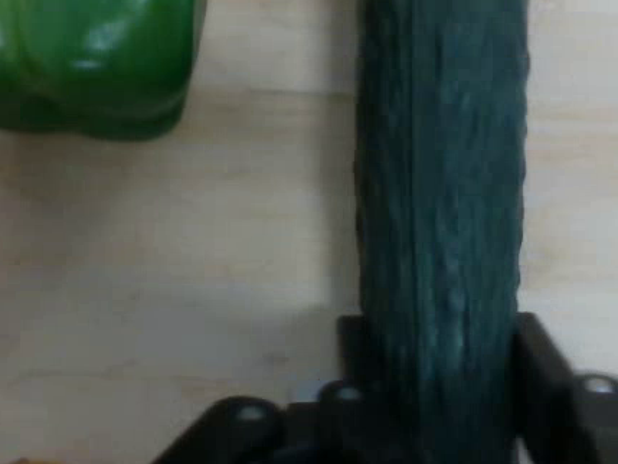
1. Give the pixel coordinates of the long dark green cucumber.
444,193
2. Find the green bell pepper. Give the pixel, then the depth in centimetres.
45,20, 16.3 cm
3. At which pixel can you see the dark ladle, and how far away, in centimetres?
not in this picture
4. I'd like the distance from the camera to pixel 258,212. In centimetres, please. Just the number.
20.8
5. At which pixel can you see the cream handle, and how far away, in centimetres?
no cream handle visible
